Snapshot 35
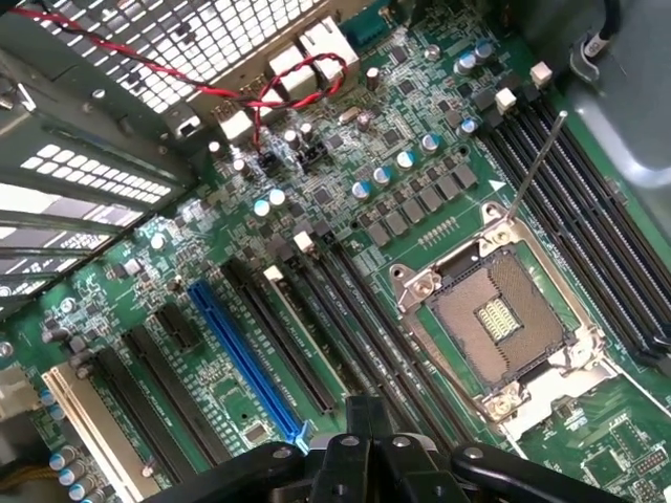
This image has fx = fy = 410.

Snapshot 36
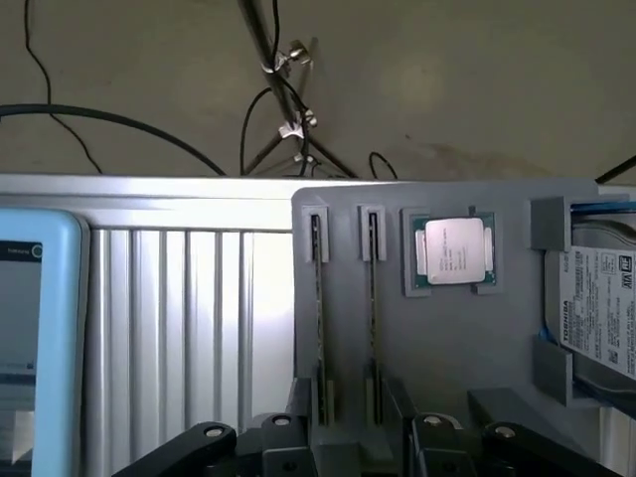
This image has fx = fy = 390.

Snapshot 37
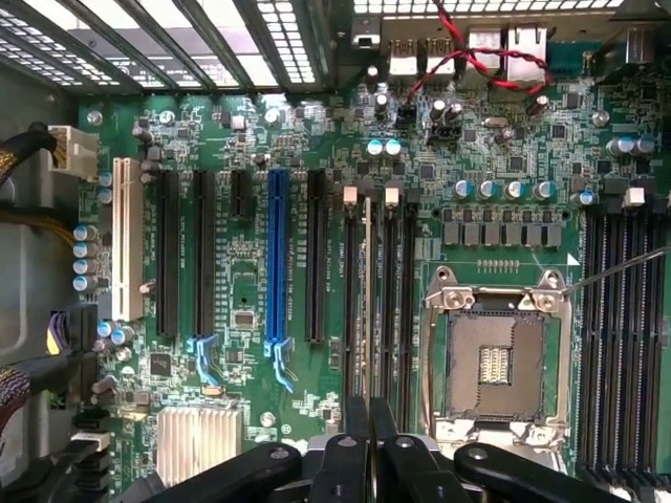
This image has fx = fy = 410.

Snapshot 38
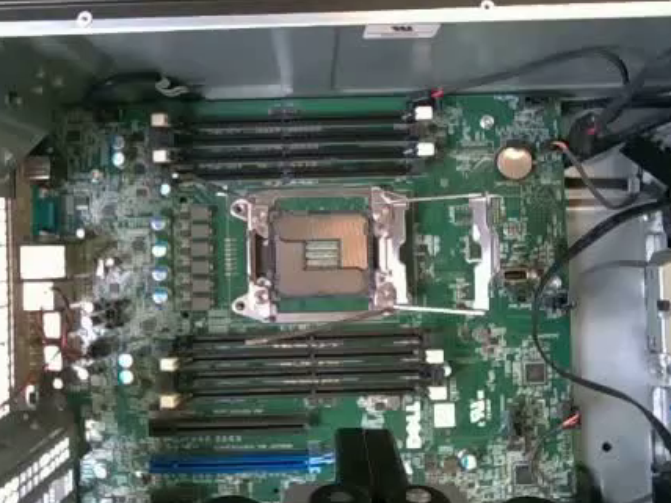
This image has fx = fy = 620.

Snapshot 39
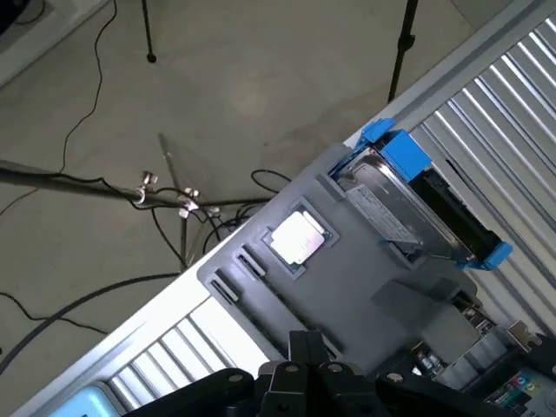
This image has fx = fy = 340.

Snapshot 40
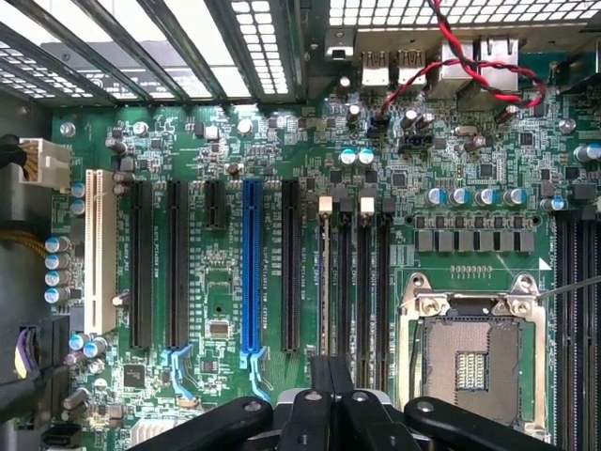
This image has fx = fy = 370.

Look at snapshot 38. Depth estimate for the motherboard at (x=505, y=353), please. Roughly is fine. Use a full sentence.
The distance from the camera to the motherboard at (x=505, y=353) comes out to 36cm.

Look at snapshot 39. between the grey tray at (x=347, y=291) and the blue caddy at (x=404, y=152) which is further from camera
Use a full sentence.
Seen from the camera, of the grey tray at (x=347, y=291) and the blue caddy at (x=404, y=152) the further one is the grey tray.

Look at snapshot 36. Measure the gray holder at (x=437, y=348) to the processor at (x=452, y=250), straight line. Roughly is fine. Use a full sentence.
The straight-line distance between the gray holder at (x=437, y=348) and the processor at (x=452, y=250) is 7cm.

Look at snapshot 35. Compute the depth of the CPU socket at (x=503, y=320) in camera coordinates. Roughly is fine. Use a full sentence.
Looking through the camera, the CPU socket at (x=503, y=320) is about 21cm away.

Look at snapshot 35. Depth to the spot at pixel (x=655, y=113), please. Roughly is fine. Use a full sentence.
The spot at pixel (x=655, y=113) lies at roughly 17cm from the camera.

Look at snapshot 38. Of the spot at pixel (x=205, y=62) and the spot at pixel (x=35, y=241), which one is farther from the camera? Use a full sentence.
Of the spot at pixel (x=35, y=241) and the spot at pixel (x=205, y=62), the one sitting further away is the spot at pixel (x=35, y=241).

